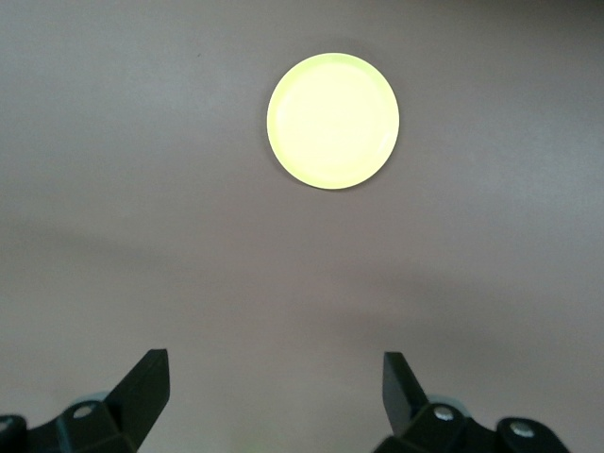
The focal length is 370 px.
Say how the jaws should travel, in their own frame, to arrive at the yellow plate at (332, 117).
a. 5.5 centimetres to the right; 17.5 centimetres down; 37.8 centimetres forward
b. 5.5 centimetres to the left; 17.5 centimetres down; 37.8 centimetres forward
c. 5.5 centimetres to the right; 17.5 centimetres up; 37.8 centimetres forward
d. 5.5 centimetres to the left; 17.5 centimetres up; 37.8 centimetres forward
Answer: c.
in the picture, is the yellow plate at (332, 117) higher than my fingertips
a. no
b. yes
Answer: b.
